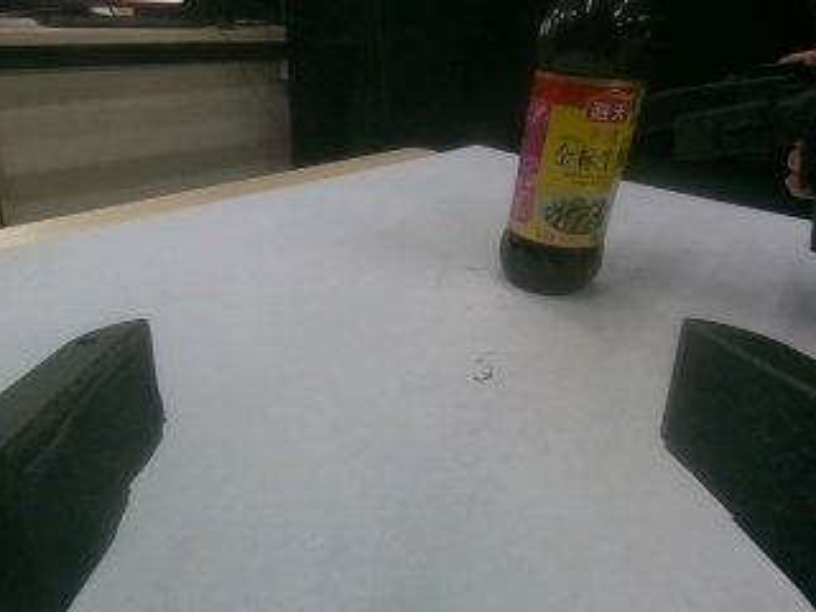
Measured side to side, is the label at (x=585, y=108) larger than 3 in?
No

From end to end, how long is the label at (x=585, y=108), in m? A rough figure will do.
Best guess, 0.09 m.

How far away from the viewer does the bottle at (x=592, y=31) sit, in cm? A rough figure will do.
Roughly 29 cm from the viewpoint.

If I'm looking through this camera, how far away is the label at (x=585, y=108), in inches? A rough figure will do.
It's roughly 12 in from the lens.

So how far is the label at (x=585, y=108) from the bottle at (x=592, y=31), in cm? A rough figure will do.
Just about 4 cm.

